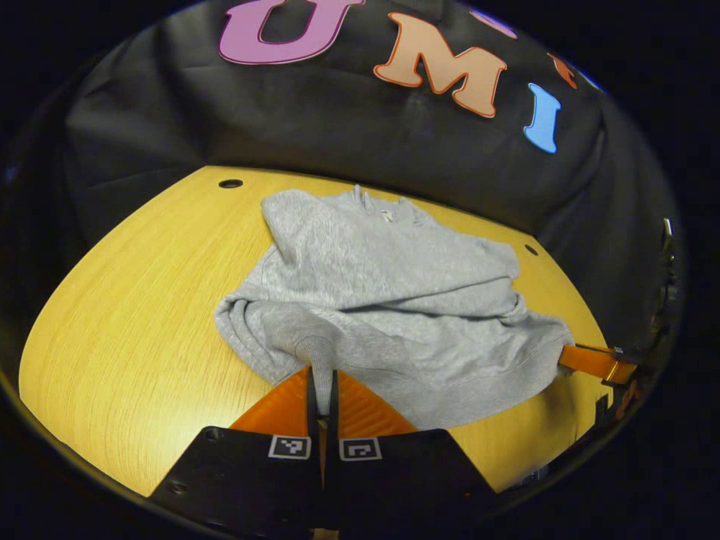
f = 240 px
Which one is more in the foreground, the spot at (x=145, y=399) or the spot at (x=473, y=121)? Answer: spot at (x=145, y=399)
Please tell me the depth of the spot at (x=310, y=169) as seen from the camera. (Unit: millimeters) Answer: 509
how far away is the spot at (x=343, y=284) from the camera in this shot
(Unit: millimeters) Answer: 234
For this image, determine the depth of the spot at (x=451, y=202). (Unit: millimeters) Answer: 589
